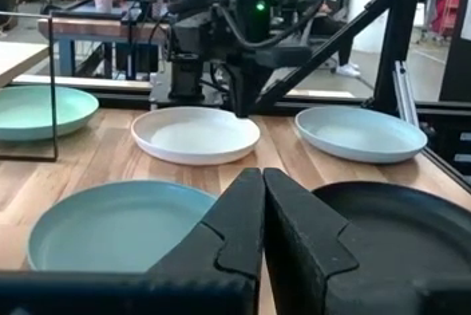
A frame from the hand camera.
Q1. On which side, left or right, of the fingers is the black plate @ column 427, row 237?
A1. Easy: right.

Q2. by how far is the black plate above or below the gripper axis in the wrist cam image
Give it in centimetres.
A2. Move 21.2 centimeters down.

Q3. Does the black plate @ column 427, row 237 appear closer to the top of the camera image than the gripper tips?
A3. No.

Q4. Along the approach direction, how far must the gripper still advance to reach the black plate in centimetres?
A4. 27.1 centimeters or so.

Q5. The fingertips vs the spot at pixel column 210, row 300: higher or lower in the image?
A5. In the image, the fingertips appear higher than the spot at pixel column 210, row 300.

